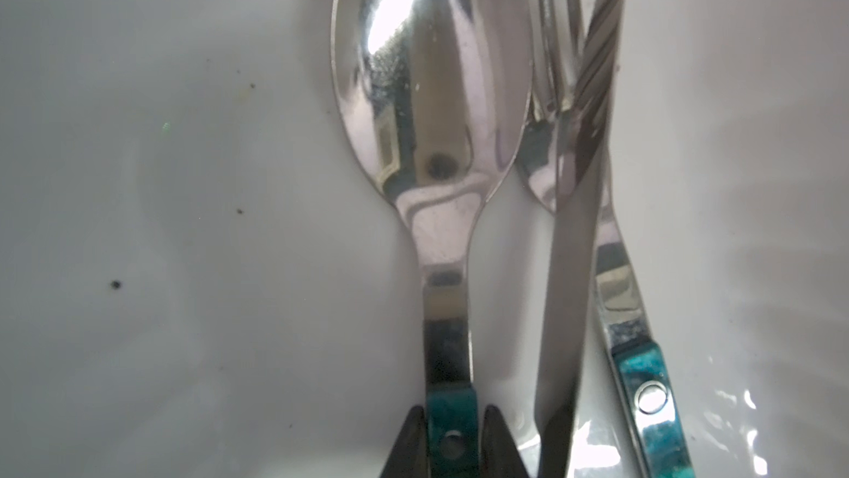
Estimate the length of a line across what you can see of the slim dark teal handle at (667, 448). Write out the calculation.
Actual size ~ 1.2 cm
Edge pixels: (639, 456), (685, 444)
Apparent size = sqrt((685 - 639)**2 + (456 - 444)**2) = 48 px
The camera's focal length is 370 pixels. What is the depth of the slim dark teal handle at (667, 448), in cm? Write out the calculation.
Distance = focal length * actual size / apparent size = 370 * 1.2 / 48 = 9.2 cm
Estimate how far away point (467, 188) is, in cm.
8.6
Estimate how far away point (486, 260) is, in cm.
9.7
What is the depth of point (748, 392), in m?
0.10
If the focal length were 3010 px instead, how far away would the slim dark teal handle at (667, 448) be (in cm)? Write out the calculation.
Distance = focal length * actual size / apparent size = 3010 * 1.2 / 48 = 75.2 cm
